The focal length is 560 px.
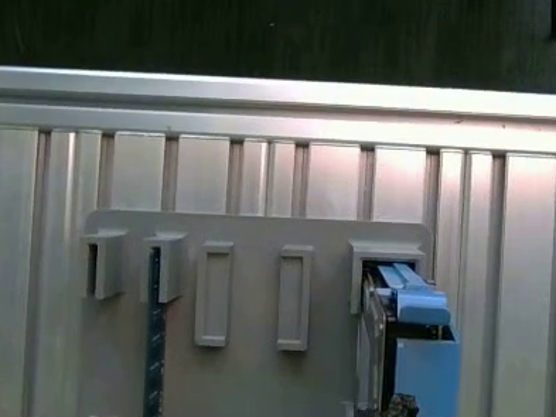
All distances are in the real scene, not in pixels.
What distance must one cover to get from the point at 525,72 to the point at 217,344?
3.337 feet

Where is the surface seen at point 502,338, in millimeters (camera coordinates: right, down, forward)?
(134, 78, 321)

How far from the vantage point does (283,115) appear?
1.122 ft

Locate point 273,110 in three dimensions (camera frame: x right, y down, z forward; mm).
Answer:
(-2, -60, 343)

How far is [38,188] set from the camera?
1.177ft

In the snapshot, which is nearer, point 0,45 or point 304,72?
point 304,72

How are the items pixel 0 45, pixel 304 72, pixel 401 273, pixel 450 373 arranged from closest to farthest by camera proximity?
pixel 450 373 → pixel 401 273 → pixel 304 72 → pixel 0 45

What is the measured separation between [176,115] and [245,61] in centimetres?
85.8

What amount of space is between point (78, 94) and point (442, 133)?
22.2 cm

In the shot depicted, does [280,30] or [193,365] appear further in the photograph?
[280,30]

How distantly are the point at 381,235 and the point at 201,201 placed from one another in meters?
0.109

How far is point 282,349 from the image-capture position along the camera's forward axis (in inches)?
12.98

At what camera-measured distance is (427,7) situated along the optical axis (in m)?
1.124

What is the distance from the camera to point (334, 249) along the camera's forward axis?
0.327 meters

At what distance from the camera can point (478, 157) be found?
0.324m

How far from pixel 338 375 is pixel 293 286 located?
59mm

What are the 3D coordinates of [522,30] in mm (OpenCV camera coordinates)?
(509, -372, 1103)

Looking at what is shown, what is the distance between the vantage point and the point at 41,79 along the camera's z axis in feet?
1.166

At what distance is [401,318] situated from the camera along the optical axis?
17.4cm

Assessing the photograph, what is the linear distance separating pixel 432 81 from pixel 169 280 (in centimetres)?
93.8

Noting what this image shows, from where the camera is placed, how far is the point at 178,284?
333 millimetres

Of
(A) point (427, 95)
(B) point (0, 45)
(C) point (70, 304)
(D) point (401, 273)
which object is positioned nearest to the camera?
(D) point (401, 273)
